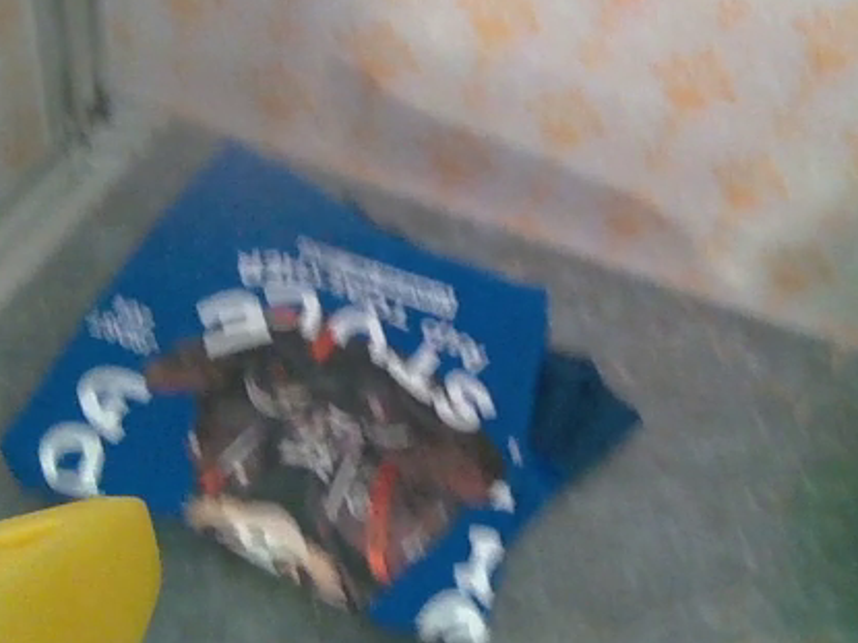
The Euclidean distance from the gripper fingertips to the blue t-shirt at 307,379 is 0.34 metres.
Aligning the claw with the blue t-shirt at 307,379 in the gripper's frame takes 0.12 metres to the left and 0.18 metres down.
